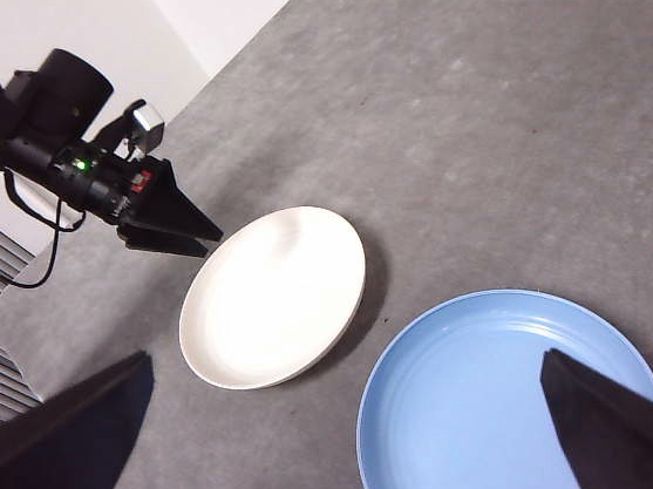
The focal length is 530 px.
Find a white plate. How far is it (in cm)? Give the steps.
Pixel: (273, 299)
Endpoints: (197, 374), (348, 224)
Size in the image = √((348 - 197)² + (374 - 224)²) = 213 px
Physical size ≈ 19.4 cm
Distance = focal length × physical size / size in the image = 530 × 19.4 / 213 = 48.3 cm
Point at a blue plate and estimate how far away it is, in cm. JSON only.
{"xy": [458, 446], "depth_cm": 36.7}
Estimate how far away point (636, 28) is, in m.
0.543
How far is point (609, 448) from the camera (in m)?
0.096
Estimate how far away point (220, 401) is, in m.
0.482
